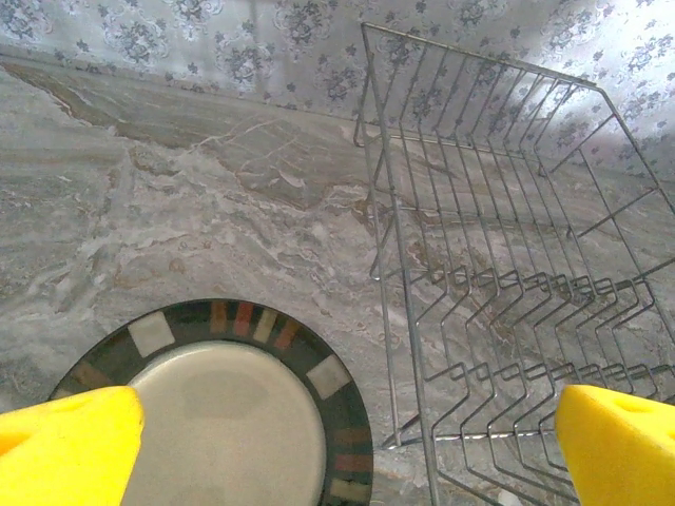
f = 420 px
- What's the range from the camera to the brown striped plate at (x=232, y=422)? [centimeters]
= 30.3
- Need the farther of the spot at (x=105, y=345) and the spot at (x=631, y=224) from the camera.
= spot at (x=631, y=224)
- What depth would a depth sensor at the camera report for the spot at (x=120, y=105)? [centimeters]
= 44.3
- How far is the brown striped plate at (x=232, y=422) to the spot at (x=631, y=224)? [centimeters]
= 58.4
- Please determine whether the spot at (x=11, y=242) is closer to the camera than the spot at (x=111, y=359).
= no
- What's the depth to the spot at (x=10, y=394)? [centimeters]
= 28.4
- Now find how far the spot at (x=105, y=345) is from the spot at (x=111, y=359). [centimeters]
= 1.1
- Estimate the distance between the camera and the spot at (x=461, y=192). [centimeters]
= 51.7
